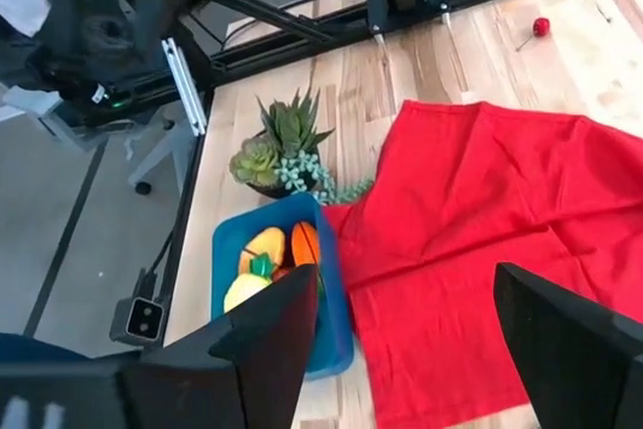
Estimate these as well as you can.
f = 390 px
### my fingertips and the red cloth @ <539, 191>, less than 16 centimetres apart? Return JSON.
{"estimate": false}

